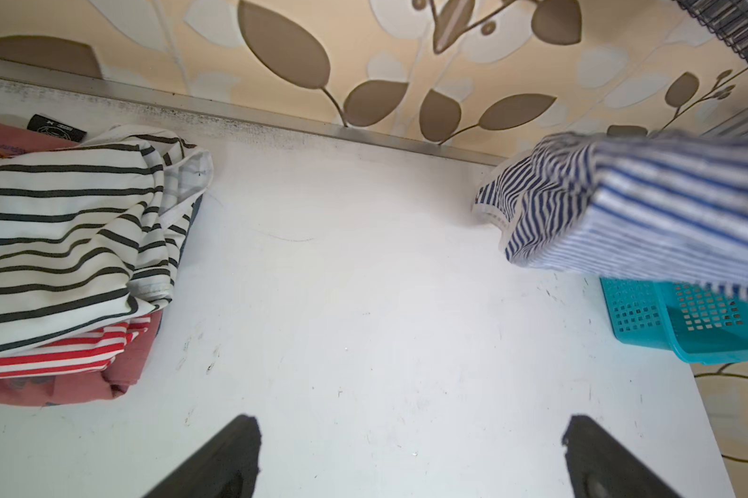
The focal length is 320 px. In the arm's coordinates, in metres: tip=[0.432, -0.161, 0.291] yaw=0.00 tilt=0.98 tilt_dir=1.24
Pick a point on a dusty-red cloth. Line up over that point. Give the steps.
Dusty-red cloth: at (98, 385)
Where the gripper would land: (298, 418)
Error right in the picture ≈ -0.155 m
Error up in the picture ≈ 0.023 m
Picture right, in the arm's axes = (cos(yaw), sin(yaw)) = (cos(0.00), sin(0.00)) = (1.000, 0.000)
Picture up, in the arm's axes = (-sin(yaw), cos(yaw)) = (0.000, 1.000)
Move = error right * picture right + error up * picture up = -0.155 * (1.000, 0.000) + 0.023 * (0.000, 1.000) = (-0.155, 0.023) m
Target = tip + move = (0.432, -0.161) + (-0.155, 0.023) = (0.277, -0.138) m
Length of the move = sqrt((-0.155)^2 + 0.023^2) = 0.157 m
Lined up before the move (within 0.02 m)? 0.157 >= 0.02, so no
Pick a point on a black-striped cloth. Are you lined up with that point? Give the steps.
Black-striped cloth: at (76, 220)
Where the gripper would land: (298, 418)
Error right in the picture ≈ -0.196 m
Error up in the picture ≈ 0.136 m
Picture right, in the arm's axes = (cos(yaw), sin(yaw)) = (cos(0.00), sin(0.00)) = (1.000, 0.000)
Picture up, in the arm's axes = (-sin(yaw), cos(yaw)) = (0.000, 1.000)
Move = error right * picture right + error up * picture up = -0.196 * (1.000, 0.000) + 0.136 * (0.000, 1.000) = (-0.196, 0.136) m
Target = tip + move = (0.432, -0.161) + (-0.196, 0.136) = (0.236, -0.025) m
Length of the move = sqrt((-0.196)^2 + 0.136^2) = 0.239 m
Lined up (within 0.02 m)? 0.239 >= 0.02, so no
